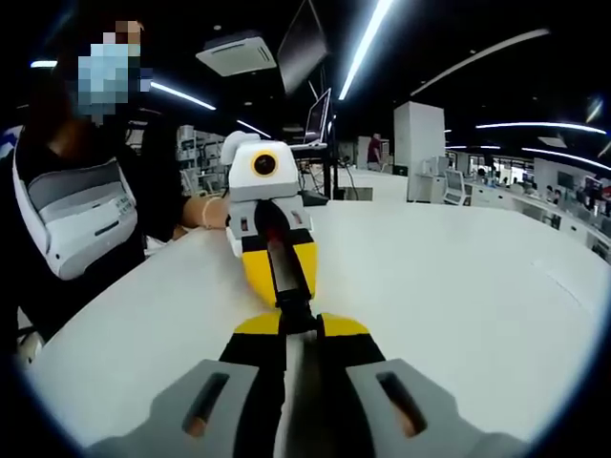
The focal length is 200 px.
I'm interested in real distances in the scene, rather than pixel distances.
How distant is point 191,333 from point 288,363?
0.254 feet

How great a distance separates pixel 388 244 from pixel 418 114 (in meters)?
5.278

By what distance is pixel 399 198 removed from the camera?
6.452 ft

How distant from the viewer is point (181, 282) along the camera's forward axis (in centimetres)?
18.2

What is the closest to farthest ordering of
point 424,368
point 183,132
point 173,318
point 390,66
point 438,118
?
point 424,368 < point 173,318 < point 390,66 < point 438,118 < point 183,132

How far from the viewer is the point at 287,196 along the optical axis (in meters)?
0.229

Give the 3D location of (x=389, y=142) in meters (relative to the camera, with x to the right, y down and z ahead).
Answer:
(2.431, -2.460, 5.092)

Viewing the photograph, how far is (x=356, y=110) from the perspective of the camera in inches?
195.87

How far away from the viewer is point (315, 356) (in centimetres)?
10.8

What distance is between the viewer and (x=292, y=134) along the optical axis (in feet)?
16.975

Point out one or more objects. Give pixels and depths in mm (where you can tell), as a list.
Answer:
- person (76, 210)
- buckle (297, 310): 131 mm

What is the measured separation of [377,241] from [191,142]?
18.561ft

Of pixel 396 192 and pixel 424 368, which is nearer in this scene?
pixel 424 368

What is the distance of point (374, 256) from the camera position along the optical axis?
24.1cm

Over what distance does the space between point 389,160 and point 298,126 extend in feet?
9.016

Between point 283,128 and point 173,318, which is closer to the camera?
point 173,318

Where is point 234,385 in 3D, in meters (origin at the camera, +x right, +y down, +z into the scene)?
(-0.022, 0.049, 0.045)

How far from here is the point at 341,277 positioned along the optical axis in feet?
0.654
